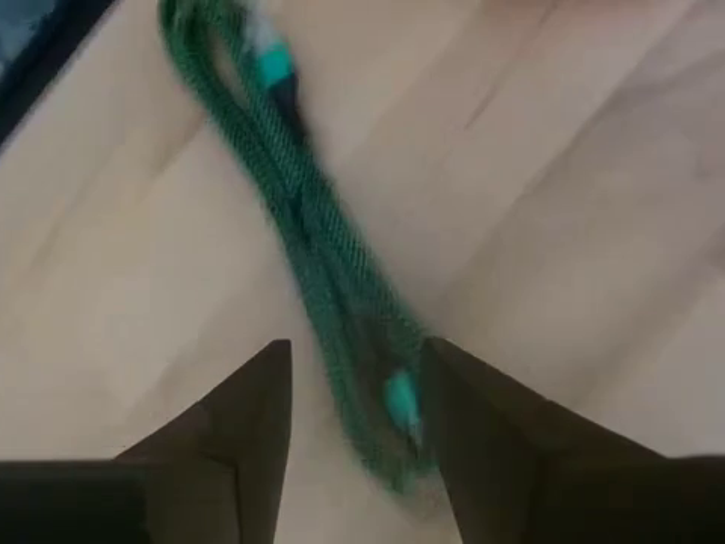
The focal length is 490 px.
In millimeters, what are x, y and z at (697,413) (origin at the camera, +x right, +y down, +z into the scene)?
(85, 36, 133)

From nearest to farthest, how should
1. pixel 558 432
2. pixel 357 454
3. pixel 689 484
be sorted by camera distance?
pixel 689 484, pixel 558 432, pixel 357 454

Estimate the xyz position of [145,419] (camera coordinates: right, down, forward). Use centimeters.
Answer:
(-6.8, 4.6, 14.6)

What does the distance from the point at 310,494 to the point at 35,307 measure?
0.354ft

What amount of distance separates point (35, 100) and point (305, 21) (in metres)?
0.097

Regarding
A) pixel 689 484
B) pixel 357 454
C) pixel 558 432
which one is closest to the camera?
pixel 689 484

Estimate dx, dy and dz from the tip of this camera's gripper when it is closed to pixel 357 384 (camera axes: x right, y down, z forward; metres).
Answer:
(-0.002, 0.010, 0.020)

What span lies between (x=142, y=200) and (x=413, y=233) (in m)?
0.086

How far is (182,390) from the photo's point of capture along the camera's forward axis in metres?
0.146

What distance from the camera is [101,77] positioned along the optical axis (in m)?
0.156

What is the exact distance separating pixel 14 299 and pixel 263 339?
3.47 inches

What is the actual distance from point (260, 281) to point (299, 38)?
7.6 centimetres

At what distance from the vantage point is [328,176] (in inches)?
5.75

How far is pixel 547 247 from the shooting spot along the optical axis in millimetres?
139

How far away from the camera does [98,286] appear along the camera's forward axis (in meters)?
0.151

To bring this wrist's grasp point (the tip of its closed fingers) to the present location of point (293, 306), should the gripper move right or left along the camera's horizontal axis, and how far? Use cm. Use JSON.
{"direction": "left", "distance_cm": 2.1}

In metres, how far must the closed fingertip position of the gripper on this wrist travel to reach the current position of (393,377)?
0.023

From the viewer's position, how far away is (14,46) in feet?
0.524

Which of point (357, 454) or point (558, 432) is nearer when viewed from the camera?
point (558, 432)

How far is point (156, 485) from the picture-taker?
0.033 metres

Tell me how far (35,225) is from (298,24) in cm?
10.9

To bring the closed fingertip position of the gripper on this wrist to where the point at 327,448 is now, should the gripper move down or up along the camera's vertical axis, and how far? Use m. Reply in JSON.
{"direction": "down", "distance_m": 0.031}

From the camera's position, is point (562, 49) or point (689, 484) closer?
point (689, 484)

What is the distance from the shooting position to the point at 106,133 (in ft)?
0.506

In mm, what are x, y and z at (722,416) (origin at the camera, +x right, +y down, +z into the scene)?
(91, 37, 133)

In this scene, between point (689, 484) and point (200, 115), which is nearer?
point (689, 484)

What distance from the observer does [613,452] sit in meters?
0.063
